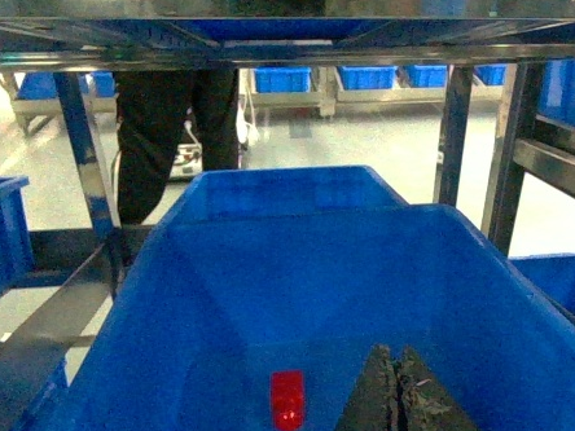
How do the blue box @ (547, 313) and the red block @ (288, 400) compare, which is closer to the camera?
the blue box
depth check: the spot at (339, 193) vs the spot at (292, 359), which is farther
the spot at (339, 193)
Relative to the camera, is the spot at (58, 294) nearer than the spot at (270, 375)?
no
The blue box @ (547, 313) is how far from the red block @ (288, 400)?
10.1 in
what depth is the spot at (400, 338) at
23.7 in
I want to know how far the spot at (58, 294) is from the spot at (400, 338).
19.6 in
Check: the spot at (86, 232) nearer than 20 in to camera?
no
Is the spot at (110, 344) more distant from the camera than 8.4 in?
yes
